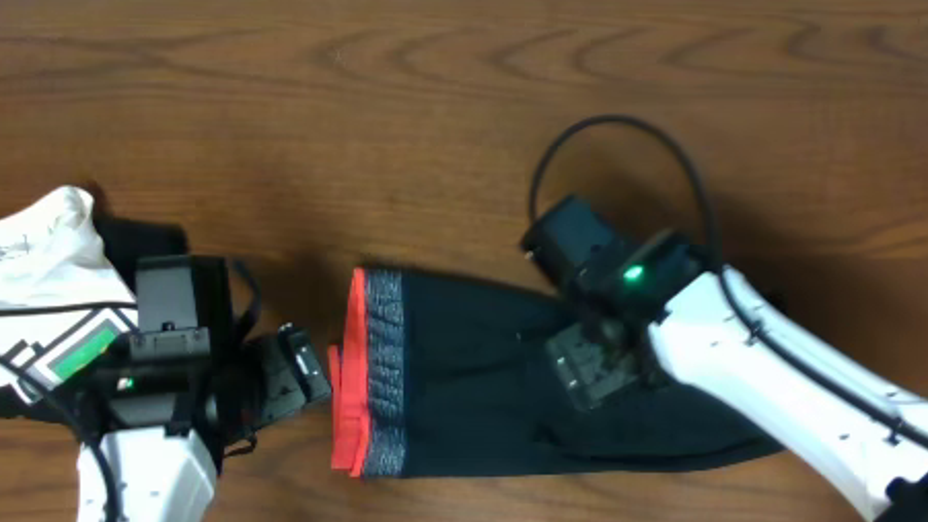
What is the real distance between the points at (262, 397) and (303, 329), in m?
0.071
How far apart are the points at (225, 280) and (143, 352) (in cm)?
7.5
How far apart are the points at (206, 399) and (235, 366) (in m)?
0.128
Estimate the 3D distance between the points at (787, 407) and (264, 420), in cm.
41.3
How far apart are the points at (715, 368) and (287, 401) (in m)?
0.350
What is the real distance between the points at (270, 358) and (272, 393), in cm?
2.7
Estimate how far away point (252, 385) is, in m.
0.691
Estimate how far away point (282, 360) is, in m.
0.732
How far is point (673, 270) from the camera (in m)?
0.580
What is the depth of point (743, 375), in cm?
52.3
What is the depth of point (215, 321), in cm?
63.4
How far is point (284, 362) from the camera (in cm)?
73.2
